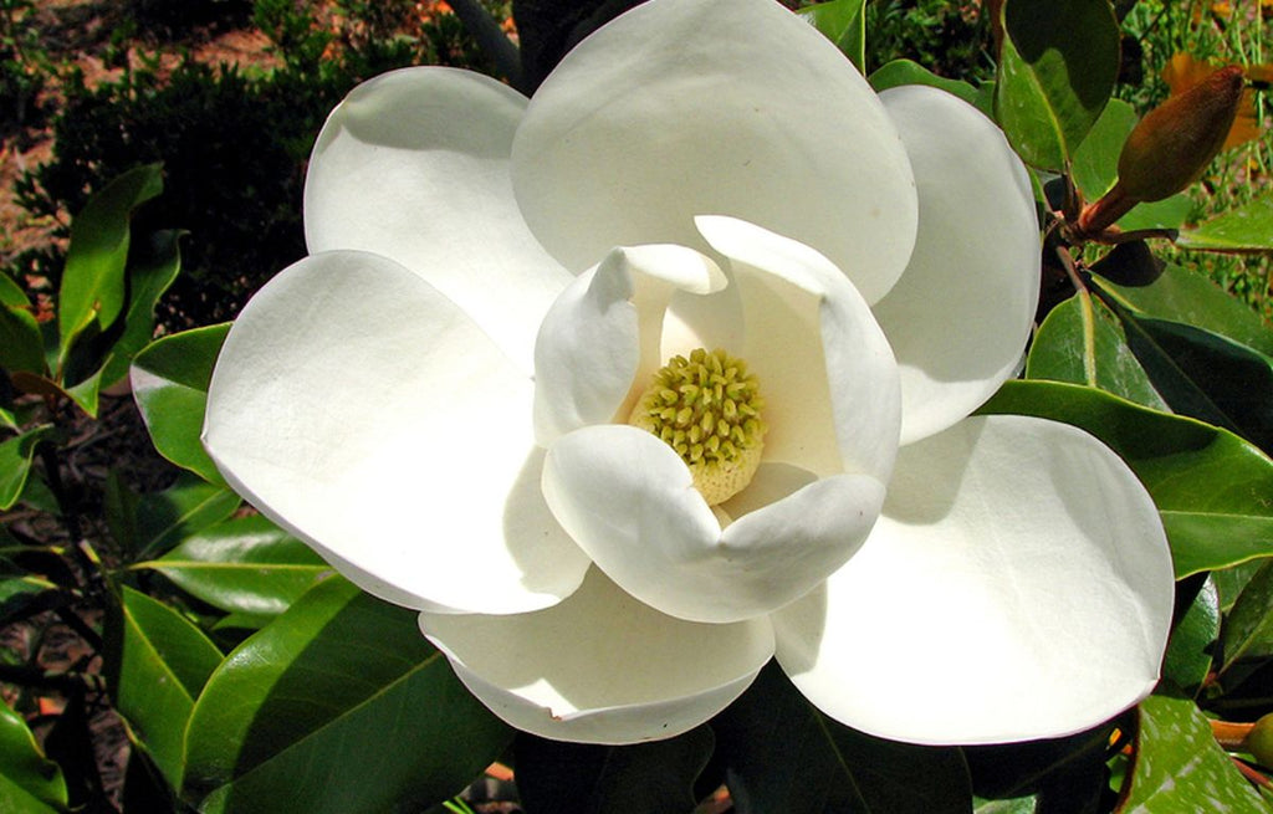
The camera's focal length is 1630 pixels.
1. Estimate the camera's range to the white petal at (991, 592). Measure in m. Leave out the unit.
0.370
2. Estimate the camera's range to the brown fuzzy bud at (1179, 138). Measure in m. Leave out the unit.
0.383
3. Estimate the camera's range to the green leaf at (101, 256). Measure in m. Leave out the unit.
0.625
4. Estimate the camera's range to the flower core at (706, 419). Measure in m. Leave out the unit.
0.398
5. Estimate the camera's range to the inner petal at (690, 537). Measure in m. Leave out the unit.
0.329
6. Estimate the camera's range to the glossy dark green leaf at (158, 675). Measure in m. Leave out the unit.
0.536
